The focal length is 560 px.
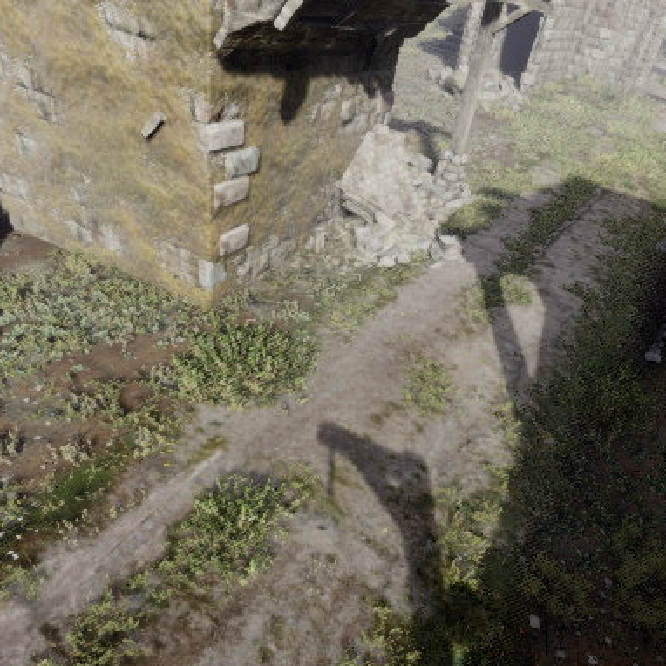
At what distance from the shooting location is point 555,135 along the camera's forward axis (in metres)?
18.9

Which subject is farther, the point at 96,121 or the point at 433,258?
the point at 433,258

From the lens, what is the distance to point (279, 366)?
342 inches

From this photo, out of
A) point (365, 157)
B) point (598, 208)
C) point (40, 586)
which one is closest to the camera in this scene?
point (40, 586)

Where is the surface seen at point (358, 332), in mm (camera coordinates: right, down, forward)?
(474, -6, 9473)

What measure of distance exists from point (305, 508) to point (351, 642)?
164 cm

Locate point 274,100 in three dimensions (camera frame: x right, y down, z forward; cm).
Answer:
(-86, -363, 903)

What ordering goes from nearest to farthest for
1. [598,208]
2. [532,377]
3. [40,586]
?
[40,586]
[532,377]
[598,208]

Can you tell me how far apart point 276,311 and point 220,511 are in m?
4.24

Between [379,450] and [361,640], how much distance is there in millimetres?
2511

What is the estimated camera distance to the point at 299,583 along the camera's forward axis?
232 inches

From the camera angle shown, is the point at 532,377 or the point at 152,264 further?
the point at 152,264

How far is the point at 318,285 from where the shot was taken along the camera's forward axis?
10.5m

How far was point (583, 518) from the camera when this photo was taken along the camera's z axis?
6812mm

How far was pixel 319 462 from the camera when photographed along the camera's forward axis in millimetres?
7201

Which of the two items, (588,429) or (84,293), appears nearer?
(588,429)

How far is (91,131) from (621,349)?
975 centimetres

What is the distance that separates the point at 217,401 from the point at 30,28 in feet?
20.4

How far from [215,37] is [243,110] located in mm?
1341

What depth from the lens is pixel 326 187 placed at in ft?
38.1

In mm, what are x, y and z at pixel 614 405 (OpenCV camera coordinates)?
(4464, 1146, 8302)

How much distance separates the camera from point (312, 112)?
1011 cm

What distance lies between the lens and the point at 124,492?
6.70 metres
